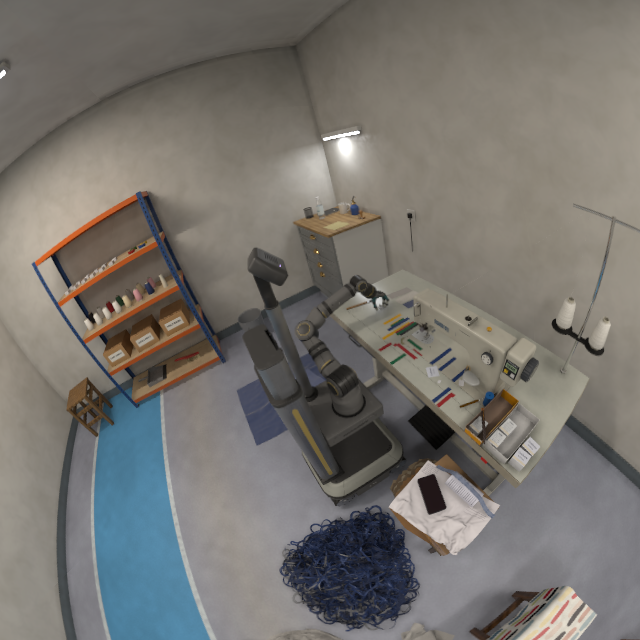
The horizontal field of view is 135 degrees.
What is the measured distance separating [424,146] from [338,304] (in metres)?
1.173

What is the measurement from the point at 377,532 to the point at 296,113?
322.7 cm

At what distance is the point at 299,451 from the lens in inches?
63.34

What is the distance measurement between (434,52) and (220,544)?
3020 mm

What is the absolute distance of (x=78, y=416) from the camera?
1.797 m

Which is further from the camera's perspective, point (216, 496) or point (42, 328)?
point (42, 328)

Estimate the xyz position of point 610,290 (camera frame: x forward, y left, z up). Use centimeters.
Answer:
(72.2, -131.6, 13.4)

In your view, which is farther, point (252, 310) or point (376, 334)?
point (252, 310)

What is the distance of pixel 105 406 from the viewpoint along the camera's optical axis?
231.8 cm

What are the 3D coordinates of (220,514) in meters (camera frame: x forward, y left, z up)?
(1.314, 0.618, -1.208)

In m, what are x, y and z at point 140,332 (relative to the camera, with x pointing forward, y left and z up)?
(2.015, 1.561, -0.109)

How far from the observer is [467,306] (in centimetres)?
119.1

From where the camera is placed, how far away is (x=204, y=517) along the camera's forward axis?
4.268ft

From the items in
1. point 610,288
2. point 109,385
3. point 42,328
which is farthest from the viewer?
point 109,385

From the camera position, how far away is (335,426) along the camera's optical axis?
1.062 m

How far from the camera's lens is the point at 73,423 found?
2070mm

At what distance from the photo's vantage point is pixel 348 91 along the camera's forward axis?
5.218ft

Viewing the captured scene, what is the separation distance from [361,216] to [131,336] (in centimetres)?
225.4

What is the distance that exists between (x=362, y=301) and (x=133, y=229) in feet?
6.679

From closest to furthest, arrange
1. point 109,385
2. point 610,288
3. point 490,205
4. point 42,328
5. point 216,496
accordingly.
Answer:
point 610,288, point 490,205, point 216,496, point 42,328, point 109,385

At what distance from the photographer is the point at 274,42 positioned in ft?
4.887

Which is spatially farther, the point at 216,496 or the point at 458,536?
the point at 216,496

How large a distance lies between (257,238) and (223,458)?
1.953 m
